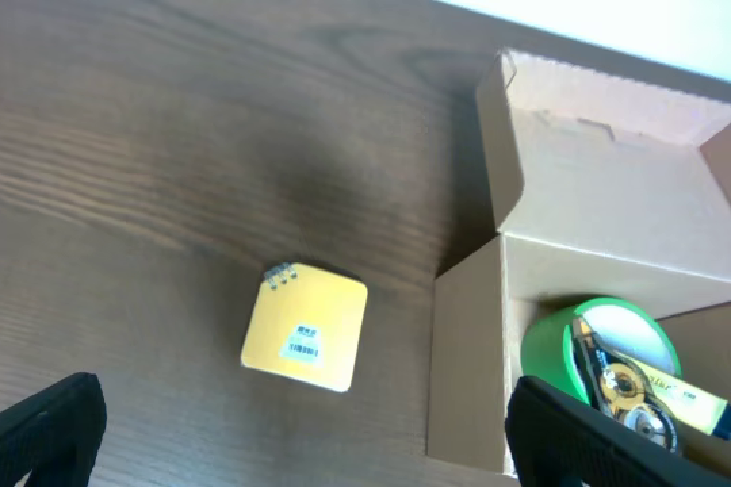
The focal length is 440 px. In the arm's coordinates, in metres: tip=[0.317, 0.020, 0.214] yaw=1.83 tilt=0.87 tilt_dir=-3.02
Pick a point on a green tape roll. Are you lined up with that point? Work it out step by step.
Green tape roll: pixel (622, 323)
Spot straight below the gripper: (246, 419)
Gap right in the image ≈ 0.264 m
Gap up in the image ≈ 0.067 m
Image right, in the arm's axes = (cos(yaw), sin(yaw)) = (cos(1.83), sin(1.83)) = (-0.256, 0.967)
Image up, in the arm's axes = (-sin(yaw), cos(yaw)) = (-0.967, -0.256)
Move = gap right × image right + gap up × image up = 0.264 × (-0.256, 0.967) + 0.067 × (-0.967, -0.256) = (-0.132, 0.238) m
New position = tip + move = (0.317, 0.020) + (-0.132, 0.238) = (0.185, 0.258) m
Distance to move = √((-0.132)² + 0.238²) = 0.272 m
Lined up (within 0.02 m)? 0.272 ≥ 0.02, so no
